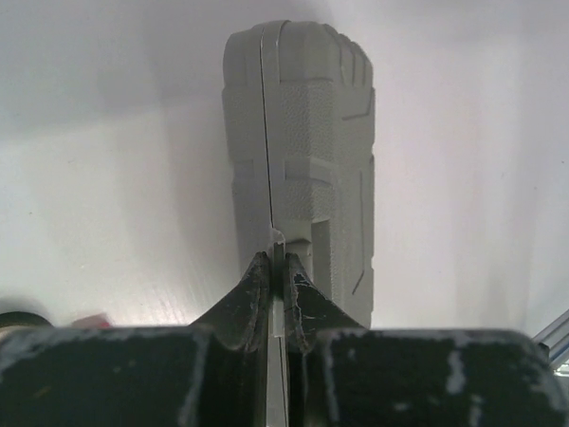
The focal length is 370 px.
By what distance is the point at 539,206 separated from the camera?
43.1cm

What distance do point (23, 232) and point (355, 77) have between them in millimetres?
180

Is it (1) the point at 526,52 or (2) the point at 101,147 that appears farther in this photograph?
(1) the point at 526,52

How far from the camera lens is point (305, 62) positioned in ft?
0.436

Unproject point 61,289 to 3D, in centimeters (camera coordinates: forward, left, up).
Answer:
(19.8, 12.2, -4.2)

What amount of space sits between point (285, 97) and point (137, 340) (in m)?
0.117

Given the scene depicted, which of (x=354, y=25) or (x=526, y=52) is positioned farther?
(x=526, y=52)

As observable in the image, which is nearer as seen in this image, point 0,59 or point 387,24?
point 0,59

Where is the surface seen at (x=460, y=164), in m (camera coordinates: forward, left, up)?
(0.343, -0.164, 0.045)

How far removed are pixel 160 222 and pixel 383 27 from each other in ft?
0.682

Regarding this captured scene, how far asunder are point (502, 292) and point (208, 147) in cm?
39.1

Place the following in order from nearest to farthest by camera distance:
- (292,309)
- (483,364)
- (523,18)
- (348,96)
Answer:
(483,364), (292,309), (348,96), (523,18)

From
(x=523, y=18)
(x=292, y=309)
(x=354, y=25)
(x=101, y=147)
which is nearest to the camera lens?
(x=292, y=309)

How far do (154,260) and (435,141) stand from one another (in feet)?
0.817

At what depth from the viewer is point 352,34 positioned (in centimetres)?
25.6

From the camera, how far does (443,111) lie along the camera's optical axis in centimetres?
31.7

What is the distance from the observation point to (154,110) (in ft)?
0.667

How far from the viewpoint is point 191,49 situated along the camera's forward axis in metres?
0.206

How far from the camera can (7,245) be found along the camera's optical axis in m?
0.182

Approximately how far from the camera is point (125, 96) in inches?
7.66

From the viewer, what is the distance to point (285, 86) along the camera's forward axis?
0.136 m

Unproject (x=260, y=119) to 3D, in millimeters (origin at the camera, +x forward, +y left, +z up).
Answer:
(142, 9, 36)

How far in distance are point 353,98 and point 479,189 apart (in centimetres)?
26.0
